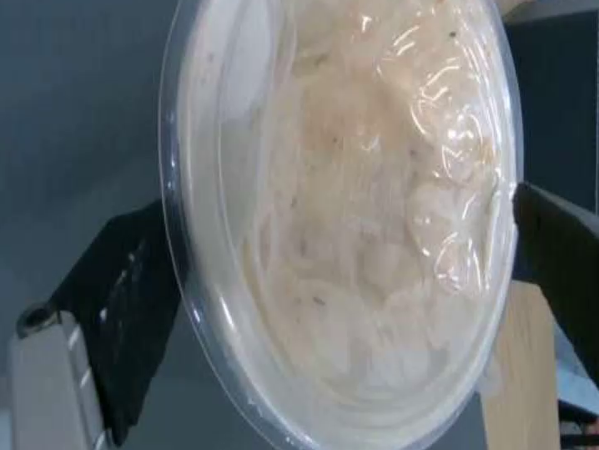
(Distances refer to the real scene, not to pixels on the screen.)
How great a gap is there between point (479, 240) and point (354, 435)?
10.5cm

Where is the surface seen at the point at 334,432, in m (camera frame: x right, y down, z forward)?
(0.011, 0.049, 0.132)

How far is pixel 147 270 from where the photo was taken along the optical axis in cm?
9.6

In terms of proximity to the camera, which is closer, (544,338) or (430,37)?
(430,37)

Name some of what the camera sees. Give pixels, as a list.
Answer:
- bowl (339, 171)

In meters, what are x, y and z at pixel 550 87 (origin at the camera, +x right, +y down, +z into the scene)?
(0.207, -0.085, 0.319)

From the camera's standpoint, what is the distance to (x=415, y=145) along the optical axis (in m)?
0.174

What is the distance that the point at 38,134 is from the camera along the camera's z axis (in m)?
0.122

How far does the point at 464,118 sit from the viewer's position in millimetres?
179

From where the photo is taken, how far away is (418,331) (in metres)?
0.189

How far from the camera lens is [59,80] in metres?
0.124

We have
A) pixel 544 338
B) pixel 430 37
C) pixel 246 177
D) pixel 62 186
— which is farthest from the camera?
pixel 544 338

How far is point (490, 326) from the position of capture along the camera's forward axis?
20.7cm

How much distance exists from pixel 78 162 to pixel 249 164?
60 mm

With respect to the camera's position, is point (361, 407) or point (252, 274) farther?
point (361, 407)

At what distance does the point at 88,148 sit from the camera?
13.1 cm

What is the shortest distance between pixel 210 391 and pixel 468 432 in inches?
11.29

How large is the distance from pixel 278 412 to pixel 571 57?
0.322 meters
